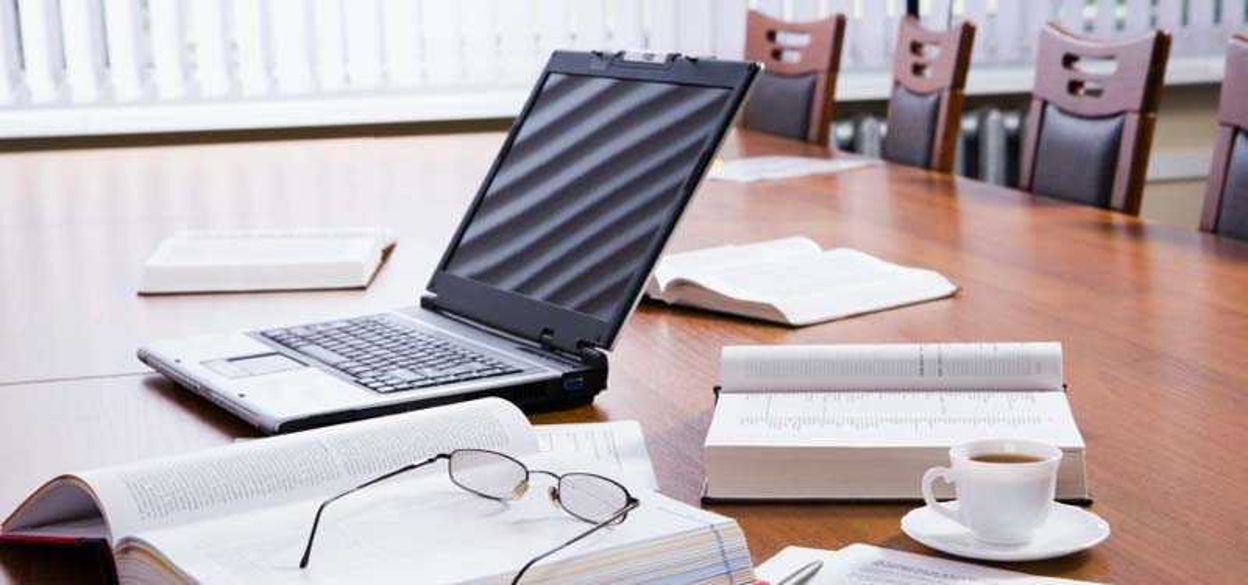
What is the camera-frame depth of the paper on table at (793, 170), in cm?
324.9
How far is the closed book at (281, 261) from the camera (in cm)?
216.1
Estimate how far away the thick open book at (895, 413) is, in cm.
152.5
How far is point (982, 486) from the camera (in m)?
1.35
